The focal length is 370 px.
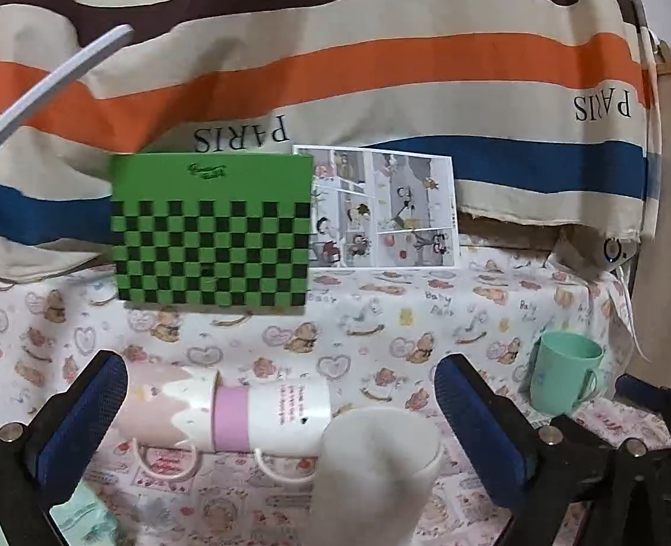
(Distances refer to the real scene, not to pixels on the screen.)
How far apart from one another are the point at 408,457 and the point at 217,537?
15.8 centimetres

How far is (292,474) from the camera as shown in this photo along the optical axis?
11.53 inches

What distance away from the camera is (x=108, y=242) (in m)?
0.351

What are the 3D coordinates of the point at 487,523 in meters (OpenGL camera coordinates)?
(0.138, -0.210, -0.237)

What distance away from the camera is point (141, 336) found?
1.025 ft

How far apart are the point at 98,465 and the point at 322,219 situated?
14.34 inches

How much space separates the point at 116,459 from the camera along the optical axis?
0.263m

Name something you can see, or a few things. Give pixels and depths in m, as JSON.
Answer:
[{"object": "white cup", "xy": [370, 483], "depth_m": 0.170}]

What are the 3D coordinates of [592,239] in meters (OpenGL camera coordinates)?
(0.447, 0.046, -0.516)

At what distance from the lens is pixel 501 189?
45.4cm

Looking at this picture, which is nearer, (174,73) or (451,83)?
(174,73)

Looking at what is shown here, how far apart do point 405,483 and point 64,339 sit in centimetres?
35.1

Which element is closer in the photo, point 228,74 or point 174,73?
point 174,73

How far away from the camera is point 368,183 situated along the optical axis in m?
0.455

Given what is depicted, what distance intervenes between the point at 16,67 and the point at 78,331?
0.284 metres

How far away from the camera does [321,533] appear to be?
0.192 meters

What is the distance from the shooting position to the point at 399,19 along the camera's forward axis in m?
0.387
